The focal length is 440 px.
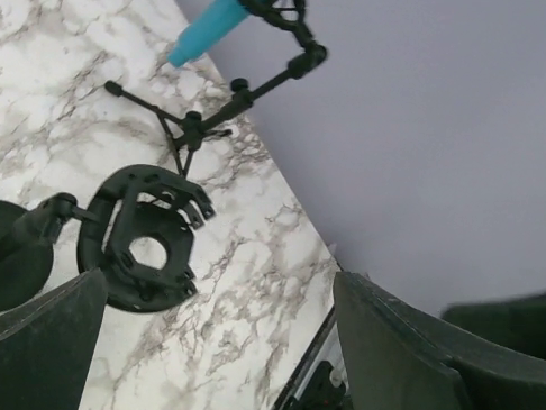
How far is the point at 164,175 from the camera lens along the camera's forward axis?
1.033ft

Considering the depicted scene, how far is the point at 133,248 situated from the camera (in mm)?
516

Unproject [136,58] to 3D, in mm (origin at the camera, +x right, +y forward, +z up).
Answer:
(-186, 594, 198)

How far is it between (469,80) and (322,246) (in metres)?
0.347

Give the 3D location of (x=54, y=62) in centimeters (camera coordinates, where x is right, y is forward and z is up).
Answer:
(-25.7, 50.7, 16.8)

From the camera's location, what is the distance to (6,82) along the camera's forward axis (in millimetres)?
459

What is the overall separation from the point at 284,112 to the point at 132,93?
0.260m

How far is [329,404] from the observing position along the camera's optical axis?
0.633 m

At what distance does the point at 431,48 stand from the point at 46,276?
53.4 cm

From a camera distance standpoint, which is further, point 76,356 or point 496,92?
point 496,92

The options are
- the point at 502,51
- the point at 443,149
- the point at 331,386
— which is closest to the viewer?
the point at 502,51

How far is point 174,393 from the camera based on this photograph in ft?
1.657

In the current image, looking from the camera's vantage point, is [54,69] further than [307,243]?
No

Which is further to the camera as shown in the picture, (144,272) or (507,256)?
(507,256)

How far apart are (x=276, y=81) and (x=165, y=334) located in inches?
12.53

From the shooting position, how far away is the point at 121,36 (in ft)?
1.927

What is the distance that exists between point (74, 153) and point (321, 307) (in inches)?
18.02

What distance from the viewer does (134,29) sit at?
1.984 ft

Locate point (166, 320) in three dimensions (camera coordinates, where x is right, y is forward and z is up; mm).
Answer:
(-130, 524, -142)

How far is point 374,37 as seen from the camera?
0.610 meters

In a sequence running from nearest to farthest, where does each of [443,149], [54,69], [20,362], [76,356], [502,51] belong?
1. [20,362]
2. [76,356]
3. [54,69]
4. [502,51]
5. [443,149]

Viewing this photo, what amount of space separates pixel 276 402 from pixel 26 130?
1.575 feet

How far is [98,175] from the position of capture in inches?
20.02
